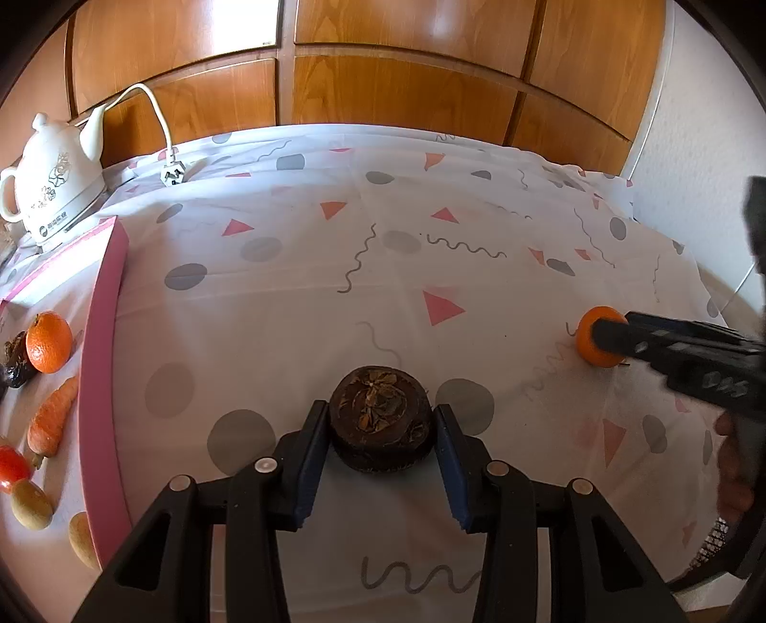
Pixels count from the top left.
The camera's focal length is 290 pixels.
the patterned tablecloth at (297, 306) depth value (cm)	15.9
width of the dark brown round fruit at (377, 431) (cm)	3.9
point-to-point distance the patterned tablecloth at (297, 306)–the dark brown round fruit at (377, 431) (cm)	9.0
